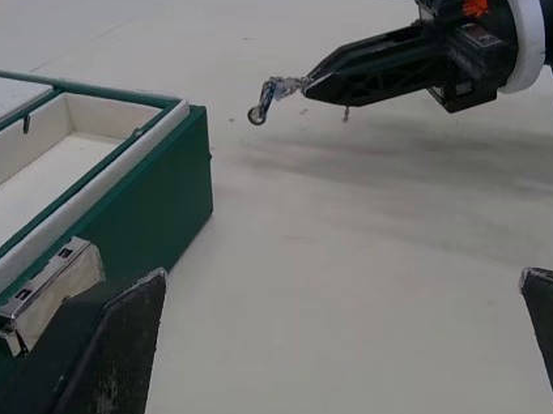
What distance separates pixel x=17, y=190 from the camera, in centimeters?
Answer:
Roughly 21.7 cm.
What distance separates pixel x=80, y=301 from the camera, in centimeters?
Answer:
Roughly 7.7 cm.
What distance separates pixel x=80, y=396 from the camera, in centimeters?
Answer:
Roughly 6.3 cm.
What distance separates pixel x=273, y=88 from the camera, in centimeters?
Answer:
Roughly 28.8 cm.
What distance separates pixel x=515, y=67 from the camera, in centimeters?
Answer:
Roughly 24.3 cm.
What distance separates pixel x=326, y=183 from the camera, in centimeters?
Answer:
Roughly 27.8 cm.
